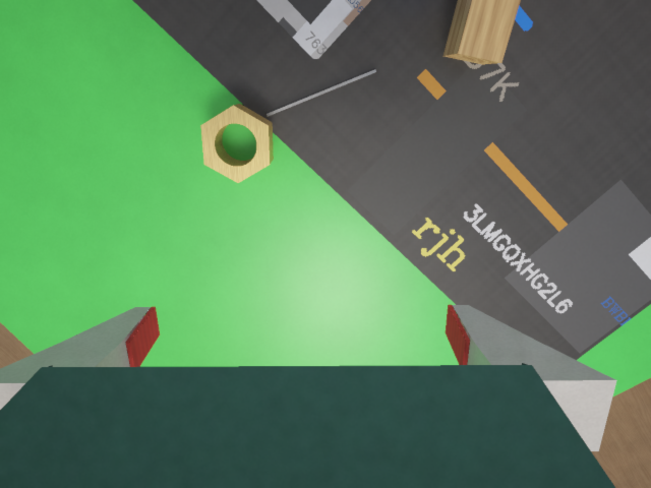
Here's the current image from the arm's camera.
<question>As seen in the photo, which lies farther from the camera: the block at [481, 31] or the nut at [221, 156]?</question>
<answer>As for the block at [481, 31] and the nut at [221, 156], the farther away is the nut.</answer>
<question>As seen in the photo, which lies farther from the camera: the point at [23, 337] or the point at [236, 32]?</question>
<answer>As for the point at [23, 337] and the point at [236, 32], the farther away is the point at [23, 337].</answer>
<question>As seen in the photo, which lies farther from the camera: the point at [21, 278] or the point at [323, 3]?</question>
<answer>As for the point at [21, 278] and the point at [323, 3], the farther away is the point at [21, 278].</answer>
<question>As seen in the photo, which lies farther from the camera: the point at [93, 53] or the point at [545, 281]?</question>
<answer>As for the point at [93, 53] and the point at [545, 281], the farther away is the point at [545, 281].</answer>
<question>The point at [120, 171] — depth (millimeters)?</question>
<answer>The estimated depth of the point at [120, 171] from the camera is 296 mm.</answer>
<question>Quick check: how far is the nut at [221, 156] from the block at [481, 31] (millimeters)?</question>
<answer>The real-world distance between the nut at [221, 156] and the block at [481, 31] is approximately 157 mm.</answer>
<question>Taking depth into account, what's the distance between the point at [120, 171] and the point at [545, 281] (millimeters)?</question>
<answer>The actual distance between the point at [120, 171] and the point at [545, 281] is close to 292 mm.</answer>
